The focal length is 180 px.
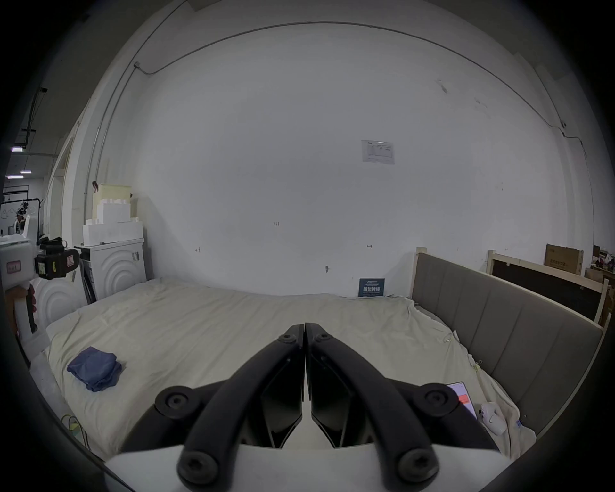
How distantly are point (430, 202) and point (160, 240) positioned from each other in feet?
7.17

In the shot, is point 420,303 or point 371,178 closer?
point 420,303

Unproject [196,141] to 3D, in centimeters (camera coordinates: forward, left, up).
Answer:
(114.1, 91.0, 85.7)

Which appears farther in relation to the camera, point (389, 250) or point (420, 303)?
point (389, 250)

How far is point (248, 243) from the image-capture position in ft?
3.93

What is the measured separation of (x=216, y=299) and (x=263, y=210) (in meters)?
0.64

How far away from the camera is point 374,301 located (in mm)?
1034

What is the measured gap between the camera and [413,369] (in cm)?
43.6

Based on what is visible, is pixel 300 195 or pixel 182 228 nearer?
pixel 300 195

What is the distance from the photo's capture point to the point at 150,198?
1.24m

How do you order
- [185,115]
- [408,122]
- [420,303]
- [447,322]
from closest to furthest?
[447,322] < [420,303] < [408,122] < [185,115]

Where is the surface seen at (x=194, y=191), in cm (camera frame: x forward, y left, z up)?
(119.2, 87.8, 42.9)

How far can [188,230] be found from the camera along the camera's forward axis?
4.043ft

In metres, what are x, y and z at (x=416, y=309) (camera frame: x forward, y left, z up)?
(0.807, -0.567, -0.331)

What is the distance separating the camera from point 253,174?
114.2 centimetres

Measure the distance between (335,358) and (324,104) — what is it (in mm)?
1439

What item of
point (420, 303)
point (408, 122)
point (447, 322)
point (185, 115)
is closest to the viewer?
point (447, 322)

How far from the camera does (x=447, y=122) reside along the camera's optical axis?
95.2 centimetres

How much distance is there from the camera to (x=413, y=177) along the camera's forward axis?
105.3cm

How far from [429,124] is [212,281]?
2074 mm

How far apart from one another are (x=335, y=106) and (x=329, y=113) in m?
0.08

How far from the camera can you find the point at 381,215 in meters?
1.11

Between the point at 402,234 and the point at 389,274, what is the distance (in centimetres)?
28.0
